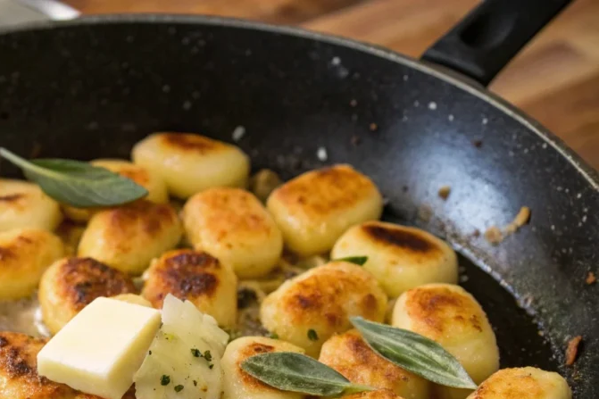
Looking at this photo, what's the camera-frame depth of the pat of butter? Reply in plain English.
Close to 35.4 cm.
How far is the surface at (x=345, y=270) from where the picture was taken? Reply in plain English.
Roughly 39.8 cm.
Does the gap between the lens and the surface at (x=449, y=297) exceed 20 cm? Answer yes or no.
Yes
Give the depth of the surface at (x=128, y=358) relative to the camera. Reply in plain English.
35.4 cm from the camera.
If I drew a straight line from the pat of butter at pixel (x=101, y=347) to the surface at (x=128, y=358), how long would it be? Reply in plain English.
Somewhere around 0.7 cm.
